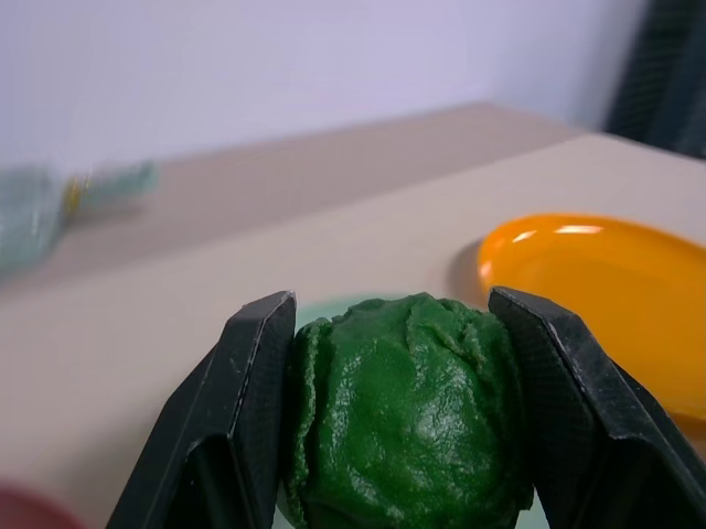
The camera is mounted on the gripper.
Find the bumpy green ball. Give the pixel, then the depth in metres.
(408, 413), 0.07m
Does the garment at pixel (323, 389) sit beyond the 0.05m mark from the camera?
Not found.
